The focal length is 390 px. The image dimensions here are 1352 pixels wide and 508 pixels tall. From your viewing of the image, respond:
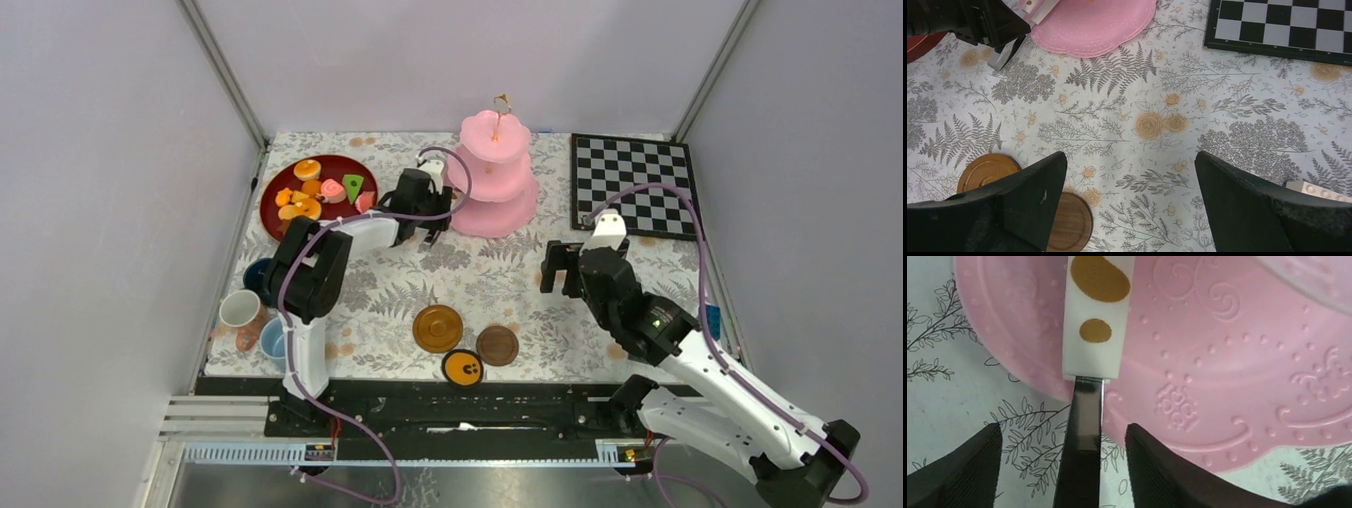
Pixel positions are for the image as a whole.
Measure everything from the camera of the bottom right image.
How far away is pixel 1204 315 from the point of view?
0.639 ft

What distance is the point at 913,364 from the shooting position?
0.517ft

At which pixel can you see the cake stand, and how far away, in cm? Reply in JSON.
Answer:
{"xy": [1244, 340], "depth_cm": 20.1}

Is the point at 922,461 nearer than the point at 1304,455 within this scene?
Yes

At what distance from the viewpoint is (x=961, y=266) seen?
5.76 inches

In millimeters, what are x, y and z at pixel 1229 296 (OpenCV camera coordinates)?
(48, -42, 199)

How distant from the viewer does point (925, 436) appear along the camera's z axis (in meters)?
0.16

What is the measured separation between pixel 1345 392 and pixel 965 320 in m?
0.19

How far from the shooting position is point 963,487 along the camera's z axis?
0.292 feet

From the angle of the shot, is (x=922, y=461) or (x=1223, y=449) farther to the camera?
(x=1223, y=449)

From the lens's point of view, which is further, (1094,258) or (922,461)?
(922,461)

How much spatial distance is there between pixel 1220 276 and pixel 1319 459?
4.26 inches

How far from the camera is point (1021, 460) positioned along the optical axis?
0.17 meters

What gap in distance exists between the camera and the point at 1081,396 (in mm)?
136

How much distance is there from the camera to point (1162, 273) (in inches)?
7.43

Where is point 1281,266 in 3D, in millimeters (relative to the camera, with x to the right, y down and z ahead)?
(26, -20, 71)

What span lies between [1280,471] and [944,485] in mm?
175

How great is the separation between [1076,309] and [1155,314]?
6.7 cm
